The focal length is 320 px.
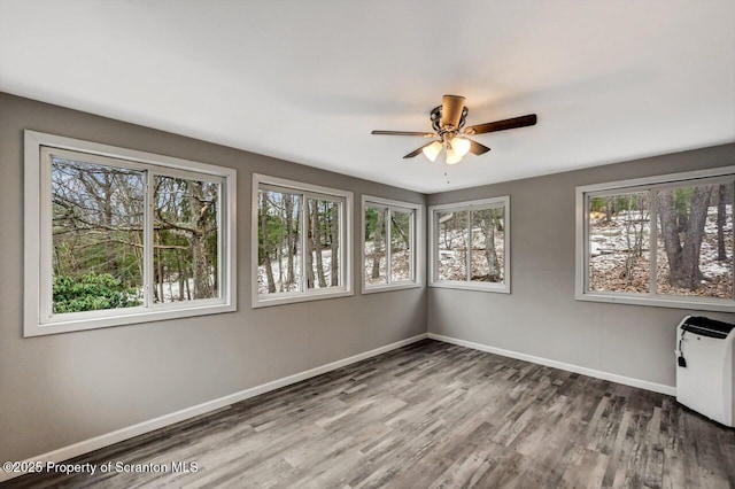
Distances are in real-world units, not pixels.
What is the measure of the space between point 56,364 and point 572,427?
3.99 meters

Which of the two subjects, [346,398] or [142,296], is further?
[346,398]

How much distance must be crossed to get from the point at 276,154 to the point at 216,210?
33.1 inches

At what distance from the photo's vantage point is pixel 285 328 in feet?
11.6

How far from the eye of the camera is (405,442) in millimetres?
2465

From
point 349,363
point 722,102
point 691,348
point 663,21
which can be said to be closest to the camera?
point 663,21

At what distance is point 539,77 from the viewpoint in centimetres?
189

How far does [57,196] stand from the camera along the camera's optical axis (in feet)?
7.66

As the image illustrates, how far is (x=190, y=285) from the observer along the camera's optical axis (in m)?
2.95

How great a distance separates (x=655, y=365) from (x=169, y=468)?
4.56m

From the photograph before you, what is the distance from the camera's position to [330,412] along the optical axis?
2918 mm

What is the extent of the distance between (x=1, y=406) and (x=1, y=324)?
0.53 m

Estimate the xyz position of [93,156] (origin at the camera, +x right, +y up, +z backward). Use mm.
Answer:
(-2101, 674, -2443)

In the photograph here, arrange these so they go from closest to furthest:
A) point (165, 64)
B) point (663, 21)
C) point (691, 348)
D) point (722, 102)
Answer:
point (663, 21)
point (165, 64)
point (722, 102)
point (691, 348)

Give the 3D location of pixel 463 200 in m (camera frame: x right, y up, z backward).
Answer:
(1.51, 0.70, -5.02)

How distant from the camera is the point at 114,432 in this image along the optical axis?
243cm

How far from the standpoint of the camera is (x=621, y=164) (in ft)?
11.9

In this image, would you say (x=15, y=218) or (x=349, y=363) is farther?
(x=349, y=363)

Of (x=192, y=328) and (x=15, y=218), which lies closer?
(x=15, y=218)

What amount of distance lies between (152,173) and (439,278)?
4.23 meters

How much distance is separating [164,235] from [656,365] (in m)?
5.05

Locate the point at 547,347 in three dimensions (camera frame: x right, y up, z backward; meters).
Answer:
(2.34, -1.34, -4.14)

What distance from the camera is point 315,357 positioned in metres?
3.79
